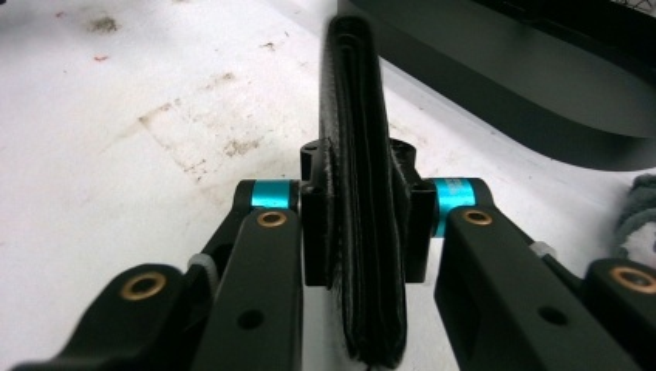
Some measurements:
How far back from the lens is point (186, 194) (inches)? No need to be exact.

Roughly 8 inches.

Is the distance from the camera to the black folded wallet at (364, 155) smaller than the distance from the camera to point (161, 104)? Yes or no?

Yes.

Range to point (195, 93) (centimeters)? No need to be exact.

I'd say 25 centimeters.

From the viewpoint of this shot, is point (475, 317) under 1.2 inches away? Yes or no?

No.

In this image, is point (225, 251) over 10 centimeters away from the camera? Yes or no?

No.

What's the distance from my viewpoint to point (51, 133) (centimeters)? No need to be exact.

22 centimeters or so.

